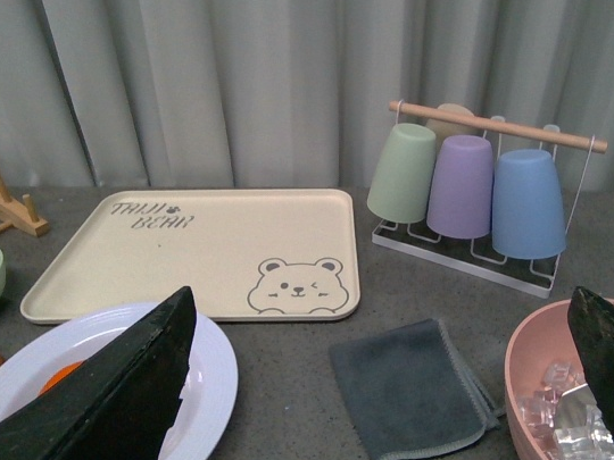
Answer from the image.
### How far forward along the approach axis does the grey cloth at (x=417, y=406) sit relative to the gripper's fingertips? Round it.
Around 18 cm

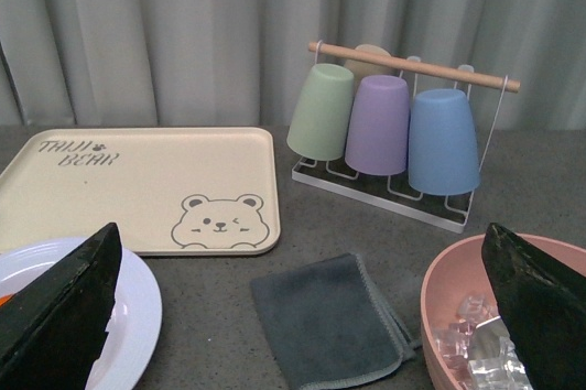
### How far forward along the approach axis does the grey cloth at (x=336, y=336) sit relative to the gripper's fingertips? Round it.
Around 18 cm

